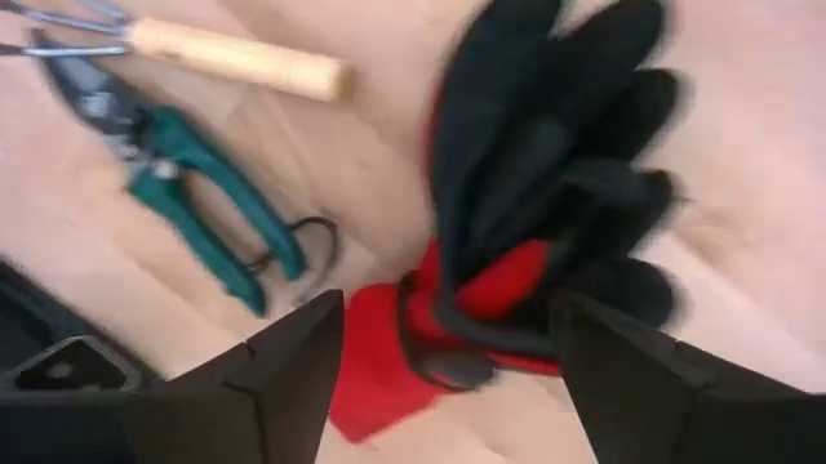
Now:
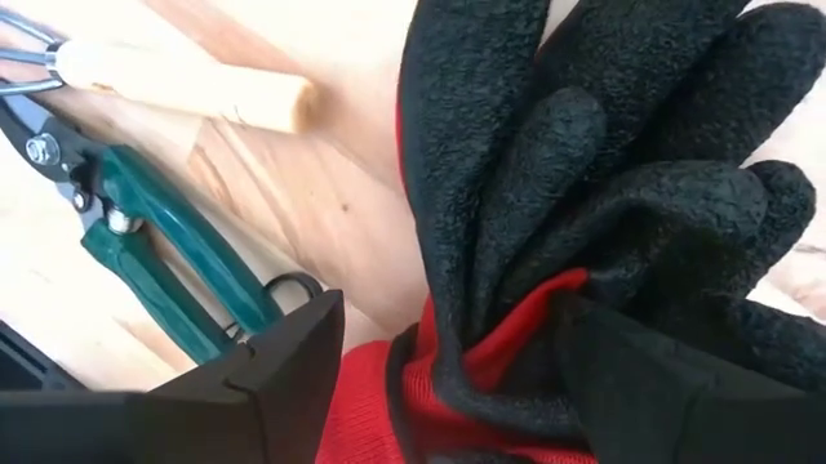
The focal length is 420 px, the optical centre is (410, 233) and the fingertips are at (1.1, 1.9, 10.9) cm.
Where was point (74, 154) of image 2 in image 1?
[132, 111]
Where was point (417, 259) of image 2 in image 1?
[420, 213]
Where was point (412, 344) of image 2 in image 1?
[413, 282]
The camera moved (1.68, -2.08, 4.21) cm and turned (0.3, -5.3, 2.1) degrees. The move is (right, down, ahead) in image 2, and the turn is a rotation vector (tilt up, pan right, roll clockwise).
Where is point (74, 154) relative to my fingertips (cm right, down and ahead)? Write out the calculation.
Match in image 1: (132, 111)
Lens distortion: small
Without the rotation = (132, 111) rotated by (-0.3, 5.3, -2.1) degrees = (181, 129)
Disparity in x = 181 - 74 = 107 px
Pixels from centre = 181 - 410 = -229 px
Depth = (focal length * move right - pixels from centre * move ahead) / disparity = (420 * 1.68 - (-229) * 4.21) / 107 = (705.6 - (-964.09)) / 107 = 1669.69 / 107 = 15.6 cm
Right of the camera = (x - centre x) * depth / focal length = (74 - 410) * 15.6 / 420 = -12.5 cm
Down from the camera = (y - centre y) * depth / focal length = (154 - 233) * 15.6 / 420 = -2.9 cm
Offset = (right, down, depth) - fingertips = (-12.5, -2.9, 15.6) - (1.1, 1.9, 10.9) = (-13.6, -4.8, 4.7) cm
Between the fingers? no
